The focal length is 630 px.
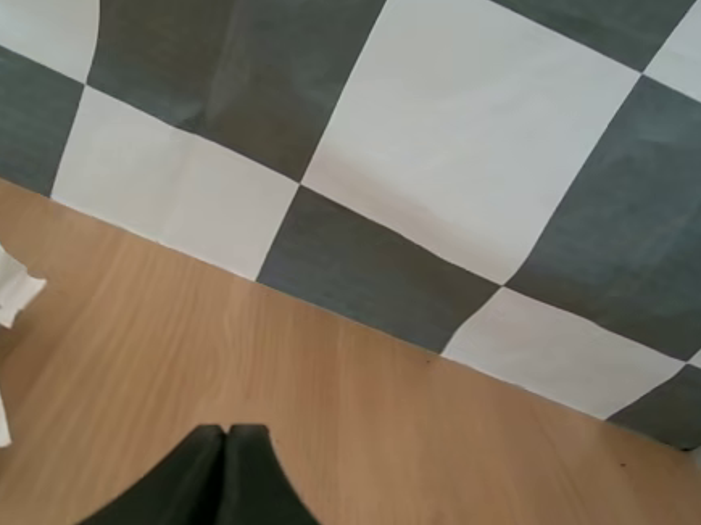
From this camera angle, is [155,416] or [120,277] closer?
[155,416]

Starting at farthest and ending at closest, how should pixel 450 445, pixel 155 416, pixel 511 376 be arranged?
pixel 511 376 → pixel 450 445 → pixel 155 416

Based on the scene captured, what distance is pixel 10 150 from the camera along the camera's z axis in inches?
16.19

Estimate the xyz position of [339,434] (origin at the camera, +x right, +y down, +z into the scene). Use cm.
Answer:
(-0.7, 10.1, 36.4)

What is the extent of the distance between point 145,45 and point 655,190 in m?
0.333

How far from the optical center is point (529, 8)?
0.354m

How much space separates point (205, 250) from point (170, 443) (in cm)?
18.0

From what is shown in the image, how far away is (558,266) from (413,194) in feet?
0.376

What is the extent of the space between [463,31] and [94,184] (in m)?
0.261

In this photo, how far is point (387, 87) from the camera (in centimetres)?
37.5

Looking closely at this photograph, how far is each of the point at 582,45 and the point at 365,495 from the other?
0.921ft

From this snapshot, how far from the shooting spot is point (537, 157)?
1.316ft

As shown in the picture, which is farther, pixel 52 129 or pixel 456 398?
pixel 456 398

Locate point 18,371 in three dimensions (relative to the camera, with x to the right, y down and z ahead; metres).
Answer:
(-0.161, 0.053, 0.289)

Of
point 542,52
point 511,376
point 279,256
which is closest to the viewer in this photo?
point 542,52

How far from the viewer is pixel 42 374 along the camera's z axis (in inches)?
11.59

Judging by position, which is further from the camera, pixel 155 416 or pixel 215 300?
pixel 215 300

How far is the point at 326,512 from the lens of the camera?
31.0 centimetres

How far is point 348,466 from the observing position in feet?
1.133

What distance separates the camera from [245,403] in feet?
1.140

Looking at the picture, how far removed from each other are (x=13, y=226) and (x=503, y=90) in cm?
31.3

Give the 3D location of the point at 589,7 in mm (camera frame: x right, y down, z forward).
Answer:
(131, -141, 358)

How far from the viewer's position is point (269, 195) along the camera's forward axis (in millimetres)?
431
